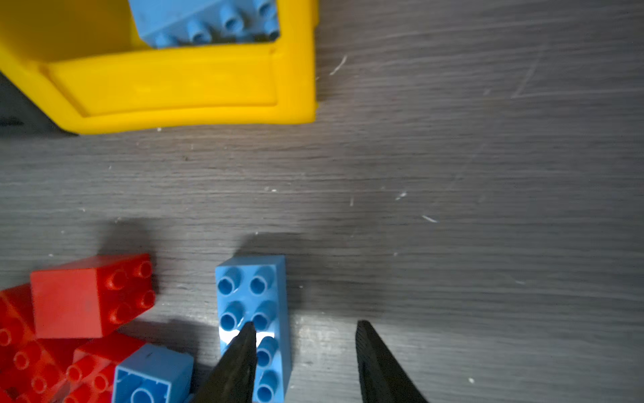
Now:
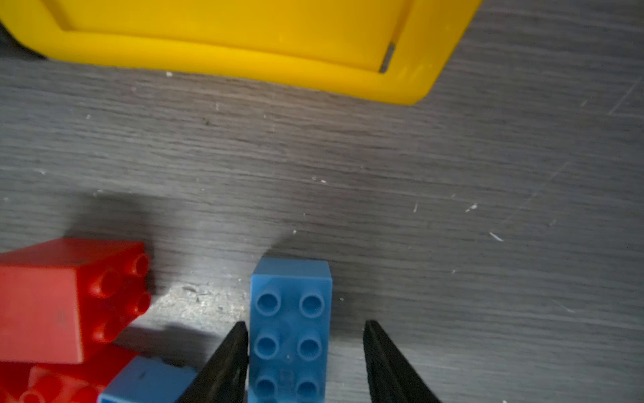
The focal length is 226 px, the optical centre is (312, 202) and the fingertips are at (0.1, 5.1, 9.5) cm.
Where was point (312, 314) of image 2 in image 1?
[258, 293]
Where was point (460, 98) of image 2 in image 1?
[374, 108]
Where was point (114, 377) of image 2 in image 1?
[128, 356]
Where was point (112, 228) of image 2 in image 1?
[127, 245]
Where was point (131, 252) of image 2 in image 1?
[137, 259]
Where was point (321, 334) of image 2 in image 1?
[270, 311]
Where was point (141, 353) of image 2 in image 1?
[151, 342]
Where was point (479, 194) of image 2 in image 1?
[406, 183]
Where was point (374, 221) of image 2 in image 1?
[318, 217]
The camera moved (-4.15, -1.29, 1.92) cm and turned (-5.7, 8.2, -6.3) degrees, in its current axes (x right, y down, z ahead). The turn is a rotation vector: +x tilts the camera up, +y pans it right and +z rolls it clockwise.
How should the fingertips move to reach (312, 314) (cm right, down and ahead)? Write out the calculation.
In image 1: (258, 293)
Lens distortion: small
Corrected for the turn = (258, 293) rotated by (5.7, -8.2, 6.3) degrees = (216, 263)
Disparity in x = 216 − 312 = -96 px
Pixels from centre = 216 − 312 = -96 px
Depth = (focal length × move right − pixels from centre × move ahead) / disparity = (226 × (-4.15) − (-96) × 1.92) / (-96) = (-937.9 − (-184.32)) / (-96) = -753.58 / (-96) = 7.8 cm
Right of the camera ≈ 0.0 cm
Down from the camera ≈ 3.6 cm
From the fingertips = (right, down, depth) − fingertips = (0.0, 3.6, 7.8) − (0.1, 5.1, 9.5) = (-0.1, -1.5, -1.7) cm
Between the fingers? no
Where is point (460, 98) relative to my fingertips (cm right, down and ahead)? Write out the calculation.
In image 1: (374, 108)
Lens distortion: small
Corrected for the turn = (374, 108) rotated by (5.7, -8.2, 6.3) degrees = (354, 90)
Disparity in x = 354 − 460 = -106 px
Pixels from centre = 354 − 312 = 42 px
Depth = (focal length × move right − pixels from centre × move ahead) / disparity = (226 × (-4.15) − 42 × 1.92) / (-106) = (-937.9 − 80.64) / (-106) = -1018.54 / (-106) = 9.6 cm
Right of the camera ≈ 6.4 cm
Down from the camera ≈ -4.1 cm
From the fingertips = (right, down, depth) − fingertips = (6.4, -4.1, 9.6) − (0.1, 5.1, 9.5) = (6.3, -9.2, 0.1) cm
Between the fingers? no
